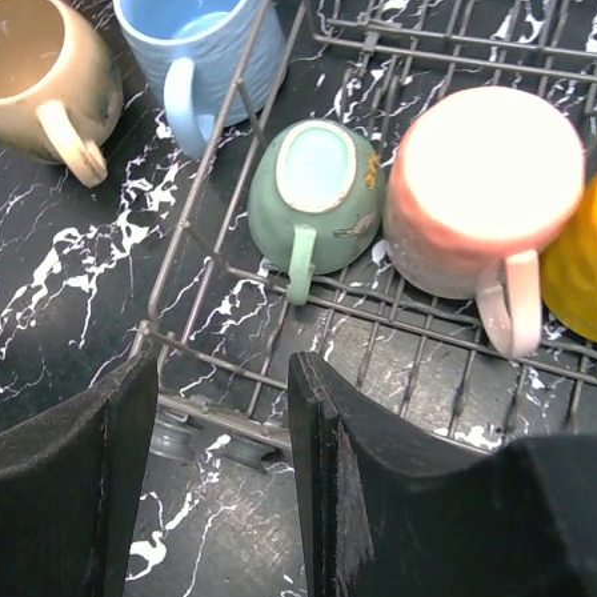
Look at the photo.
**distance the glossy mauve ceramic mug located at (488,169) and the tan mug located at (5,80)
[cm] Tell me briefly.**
Roughly 32cm in a straight line.

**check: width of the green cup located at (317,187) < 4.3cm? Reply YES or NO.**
NO

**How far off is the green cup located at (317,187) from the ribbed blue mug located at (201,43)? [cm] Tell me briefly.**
I'd say 11cm.

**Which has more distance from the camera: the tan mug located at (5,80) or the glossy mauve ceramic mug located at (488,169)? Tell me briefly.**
The tan mug is farther.

